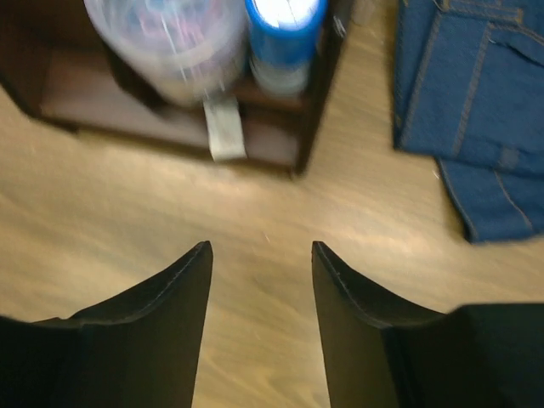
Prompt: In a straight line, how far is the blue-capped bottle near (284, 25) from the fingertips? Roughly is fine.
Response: Roughly 3 inches

